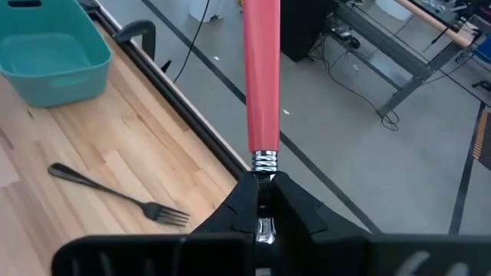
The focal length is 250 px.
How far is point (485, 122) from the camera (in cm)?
319.7
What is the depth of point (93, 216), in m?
0.332
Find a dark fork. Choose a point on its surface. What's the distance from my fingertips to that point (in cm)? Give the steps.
Where the fingertips would meet: pixel (267, 181), depth ≈ 10.9 cm
Dark fork: pixel (164, 215), depth ≈ 36.3 cm
Ahead = object depth − fingertip depth = 36.3 − 10.9 = 25.4 cm
Right of the fingertips ≈ -12.6 cm
Down from the fingertips ≈ 9.2 cm
Distance = √(ahead² + right² + down²) = √(25.4² + (-12.6)² + 9.2²) = 29.8 cm
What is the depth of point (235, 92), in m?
1.904
